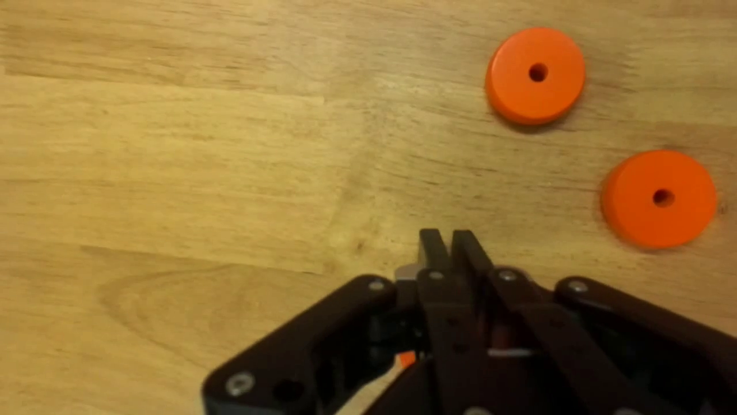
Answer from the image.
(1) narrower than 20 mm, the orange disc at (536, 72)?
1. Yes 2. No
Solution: 2
